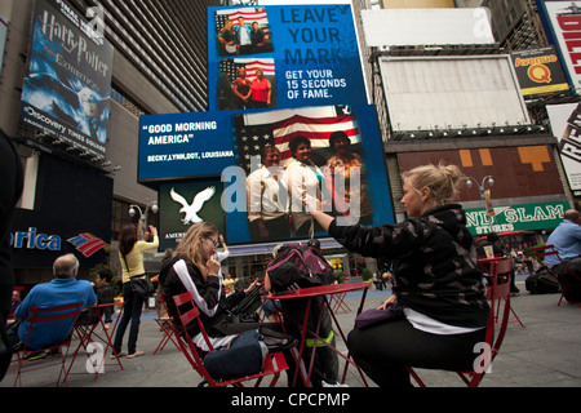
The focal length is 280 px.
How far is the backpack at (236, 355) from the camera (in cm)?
162.6
